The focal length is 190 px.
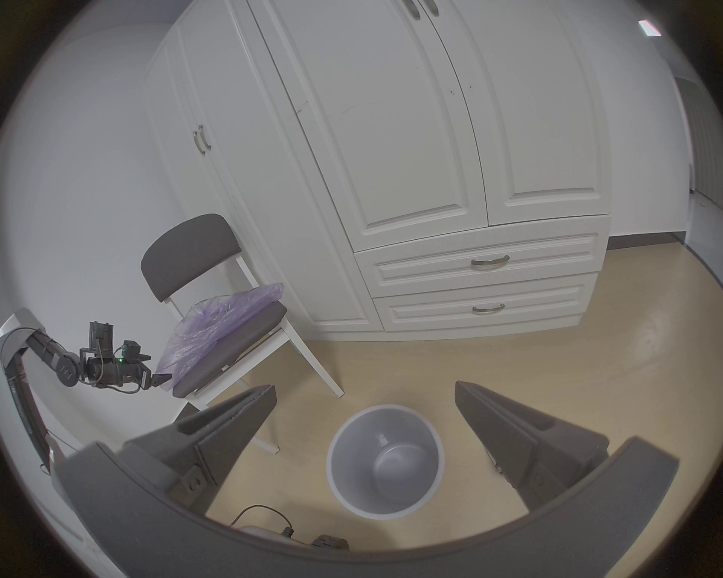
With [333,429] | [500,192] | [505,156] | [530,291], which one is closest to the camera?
[505,156]

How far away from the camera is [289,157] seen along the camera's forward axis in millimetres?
479

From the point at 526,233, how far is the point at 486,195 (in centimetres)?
15.3

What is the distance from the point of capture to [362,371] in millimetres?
771

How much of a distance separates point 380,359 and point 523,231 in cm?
68.3

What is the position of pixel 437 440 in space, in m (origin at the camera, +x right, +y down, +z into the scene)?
(0.139, 0.276, 0.287)

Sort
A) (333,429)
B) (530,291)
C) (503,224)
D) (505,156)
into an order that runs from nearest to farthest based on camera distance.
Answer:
(505,156) → (503,224) → (530,291) → (333,429)

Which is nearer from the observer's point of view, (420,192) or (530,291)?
(420,192)

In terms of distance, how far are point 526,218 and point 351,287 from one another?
1.922 feet

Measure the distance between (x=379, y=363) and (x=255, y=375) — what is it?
27.48 inches

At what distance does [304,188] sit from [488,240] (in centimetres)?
54.2

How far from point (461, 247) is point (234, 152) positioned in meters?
0.782

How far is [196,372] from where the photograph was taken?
0.367 m

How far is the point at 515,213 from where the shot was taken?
1.311 feet

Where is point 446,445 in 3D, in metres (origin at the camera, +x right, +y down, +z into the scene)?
(0.243, 0.445, 0.437)

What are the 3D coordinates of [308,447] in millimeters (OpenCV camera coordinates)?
(-184, 553, 555)

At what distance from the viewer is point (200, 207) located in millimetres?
686

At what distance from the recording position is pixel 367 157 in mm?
435

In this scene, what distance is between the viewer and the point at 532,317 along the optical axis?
54.9 cm

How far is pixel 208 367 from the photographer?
0.379 m

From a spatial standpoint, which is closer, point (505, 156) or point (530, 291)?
point (505, 156)

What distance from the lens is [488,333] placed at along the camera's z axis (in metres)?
0.660
